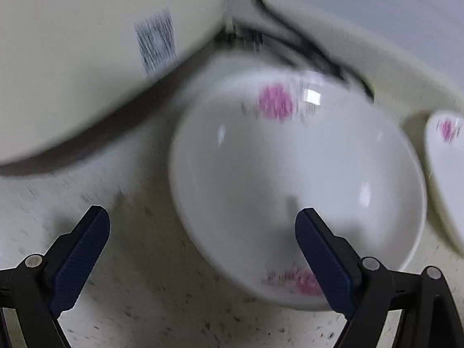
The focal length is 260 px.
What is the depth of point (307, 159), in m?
0.15
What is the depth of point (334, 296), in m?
0.07
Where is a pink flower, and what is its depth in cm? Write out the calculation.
Position in the image: (275, 101)
Edges: (269, 86), (281, 120)
Apparent span = √((281 − 269)² + (120 − 86)²) = 36 px
Physical span ≈ 2.6 cm
Depth = focal length × physical span / apparent span = 260 × 2.6 / 36 = 18.8 cm
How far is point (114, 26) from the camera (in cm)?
10.4
